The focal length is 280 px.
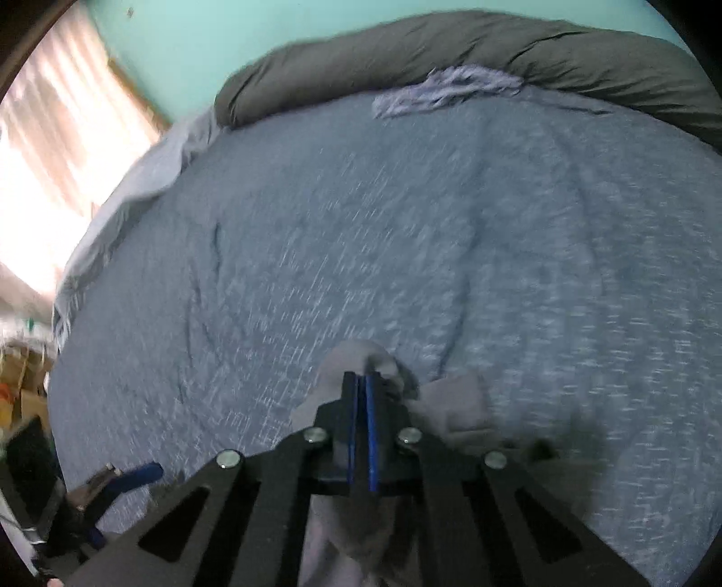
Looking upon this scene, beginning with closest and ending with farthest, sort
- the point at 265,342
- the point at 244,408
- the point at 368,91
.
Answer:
1. the point at 244,408
2. the point at 265,342
3. the point at 368,91

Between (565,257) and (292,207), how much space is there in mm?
303

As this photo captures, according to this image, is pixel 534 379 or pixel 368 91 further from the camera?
pixel 368 91

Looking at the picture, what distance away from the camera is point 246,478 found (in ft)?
0.207

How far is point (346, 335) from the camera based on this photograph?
0.202 metres

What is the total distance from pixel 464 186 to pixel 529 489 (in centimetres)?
26.9

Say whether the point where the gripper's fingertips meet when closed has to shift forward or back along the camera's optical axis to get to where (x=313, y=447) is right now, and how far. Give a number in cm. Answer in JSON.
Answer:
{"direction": "back", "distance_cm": 5.5}

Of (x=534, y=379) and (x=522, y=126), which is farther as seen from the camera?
(x=522, y=126)

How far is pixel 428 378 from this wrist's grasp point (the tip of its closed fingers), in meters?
0.054

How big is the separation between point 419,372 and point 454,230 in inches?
4.93

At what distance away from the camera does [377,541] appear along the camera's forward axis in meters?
0.095

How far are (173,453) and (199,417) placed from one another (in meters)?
0.056

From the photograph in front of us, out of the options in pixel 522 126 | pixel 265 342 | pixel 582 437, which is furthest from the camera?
pixel 522 126

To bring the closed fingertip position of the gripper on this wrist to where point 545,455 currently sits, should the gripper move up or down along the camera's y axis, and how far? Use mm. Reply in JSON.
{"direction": "down", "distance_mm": 43}

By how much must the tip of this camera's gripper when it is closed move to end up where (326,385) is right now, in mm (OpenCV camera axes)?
(-23, 11, 47)

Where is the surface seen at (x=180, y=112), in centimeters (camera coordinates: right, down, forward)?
(-107.1, -119.0, 107.2)

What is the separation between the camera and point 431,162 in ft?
0.941

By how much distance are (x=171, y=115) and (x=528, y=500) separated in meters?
2.062

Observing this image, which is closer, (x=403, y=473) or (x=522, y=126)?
(x=403, y=473)

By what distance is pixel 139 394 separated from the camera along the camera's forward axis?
0.252m

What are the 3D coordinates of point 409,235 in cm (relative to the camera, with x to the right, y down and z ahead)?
(4.2, -6.7, 23.4)

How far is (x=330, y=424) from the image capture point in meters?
0.092

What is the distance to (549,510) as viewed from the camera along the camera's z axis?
4.1 centimetres

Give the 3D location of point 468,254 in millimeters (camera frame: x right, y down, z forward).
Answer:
(84, -45, 203)

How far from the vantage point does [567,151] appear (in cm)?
23.2

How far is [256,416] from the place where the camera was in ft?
0.625

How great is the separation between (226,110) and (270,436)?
1030 millimetres
